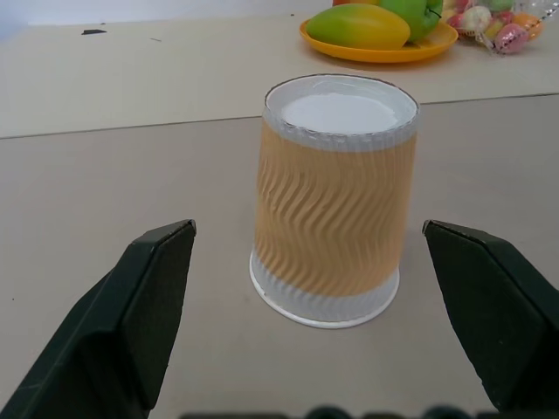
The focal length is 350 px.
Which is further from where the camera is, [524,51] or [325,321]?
[524,51]

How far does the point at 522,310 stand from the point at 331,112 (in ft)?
0.29

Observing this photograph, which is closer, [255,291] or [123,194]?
[255,291]

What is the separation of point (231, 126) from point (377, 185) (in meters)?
0.20

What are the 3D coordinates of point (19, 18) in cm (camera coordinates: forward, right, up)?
(54.6, -41.4, 31.3)

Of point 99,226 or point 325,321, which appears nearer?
point 325,321

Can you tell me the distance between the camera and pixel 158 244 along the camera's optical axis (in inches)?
3.07

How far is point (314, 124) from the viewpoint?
119mm

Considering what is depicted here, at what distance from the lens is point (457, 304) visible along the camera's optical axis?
8.6 centimetres

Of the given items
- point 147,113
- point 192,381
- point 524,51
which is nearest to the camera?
point 192,381

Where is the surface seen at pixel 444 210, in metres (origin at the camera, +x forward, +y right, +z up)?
(0.203, 0.098, 0.001)

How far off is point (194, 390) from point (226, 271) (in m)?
0.06

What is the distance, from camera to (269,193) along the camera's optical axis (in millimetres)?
137

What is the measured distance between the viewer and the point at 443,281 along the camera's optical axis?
9.3 cm

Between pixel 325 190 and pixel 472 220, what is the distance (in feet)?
0.40

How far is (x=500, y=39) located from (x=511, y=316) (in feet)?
1.57

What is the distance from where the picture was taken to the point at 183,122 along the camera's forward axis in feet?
0.98

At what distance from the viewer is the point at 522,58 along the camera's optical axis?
416 millimetres

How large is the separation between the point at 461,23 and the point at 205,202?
1.433 feet

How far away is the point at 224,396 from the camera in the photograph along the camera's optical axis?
0.419 ft

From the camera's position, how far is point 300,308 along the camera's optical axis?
0.15 meters

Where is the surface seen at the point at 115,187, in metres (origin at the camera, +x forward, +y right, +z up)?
(0.229, -0.109, 0.017)

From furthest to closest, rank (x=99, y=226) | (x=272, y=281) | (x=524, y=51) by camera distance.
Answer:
(x=524, y=51) → (x=99, y=226) → (x=272, y=281)
